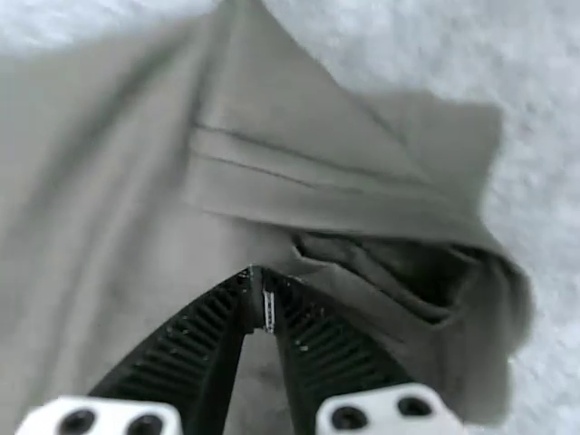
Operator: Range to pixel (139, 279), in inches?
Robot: Close to 6.0 in.
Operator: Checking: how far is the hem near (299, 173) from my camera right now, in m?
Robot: 0.137 m from the camera.
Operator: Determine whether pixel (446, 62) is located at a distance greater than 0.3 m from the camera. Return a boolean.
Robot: False
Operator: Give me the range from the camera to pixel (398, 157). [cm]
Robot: I'd estimate 13.1 cm.
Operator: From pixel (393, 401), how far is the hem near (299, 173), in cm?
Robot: Around 7.9 cm.
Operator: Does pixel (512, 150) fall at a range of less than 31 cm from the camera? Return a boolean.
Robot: True
